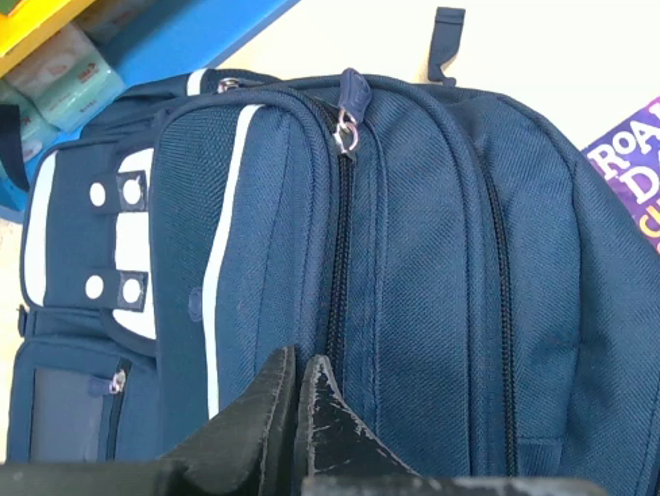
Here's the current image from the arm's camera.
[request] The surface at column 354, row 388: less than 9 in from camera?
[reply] Yes.
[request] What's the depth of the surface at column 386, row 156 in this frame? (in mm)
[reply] 170 mm.
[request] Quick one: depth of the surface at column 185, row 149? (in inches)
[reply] 7.3 in.
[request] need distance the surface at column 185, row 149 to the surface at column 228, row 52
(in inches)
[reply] 12.6 in.
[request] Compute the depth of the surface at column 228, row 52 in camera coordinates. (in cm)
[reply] 47.0 cm.
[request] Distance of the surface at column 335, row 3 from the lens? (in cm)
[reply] 46.7 cm.
